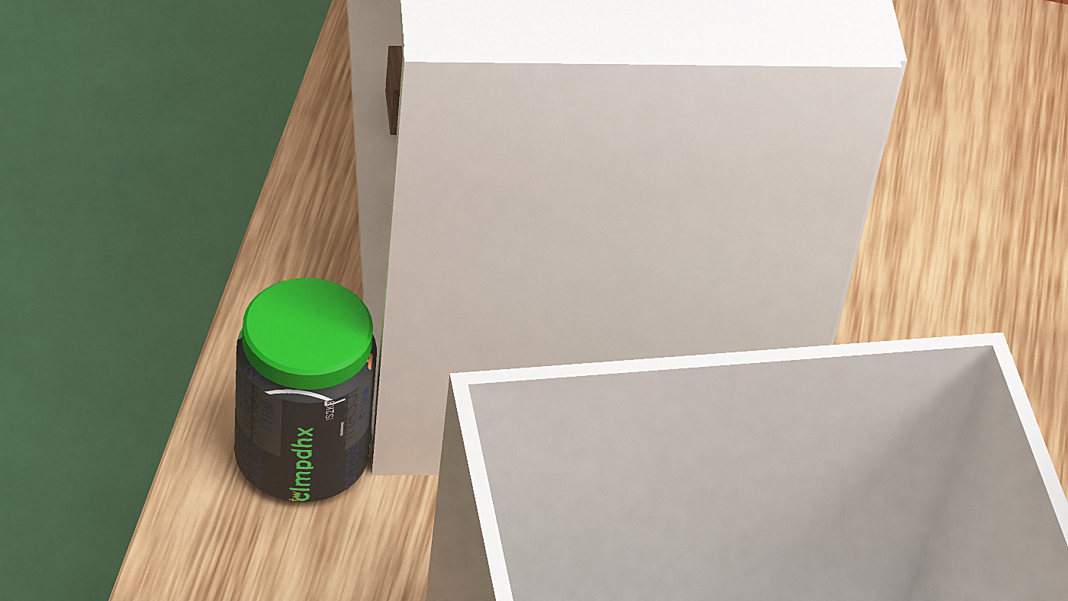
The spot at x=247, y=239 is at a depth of 1.59 metres.
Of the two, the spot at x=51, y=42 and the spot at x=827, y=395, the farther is the spot at x=51, y=42.
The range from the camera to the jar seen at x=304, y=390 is 1.40 metres.
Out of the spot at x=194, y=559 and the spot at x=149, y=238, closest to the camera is the spot at x=194, y=559.
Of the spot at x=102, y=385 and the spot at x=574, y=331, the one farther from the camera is the spot at x=102, y=385.
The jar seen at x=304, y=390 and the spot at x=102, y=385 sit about 1.00 metres from each other.
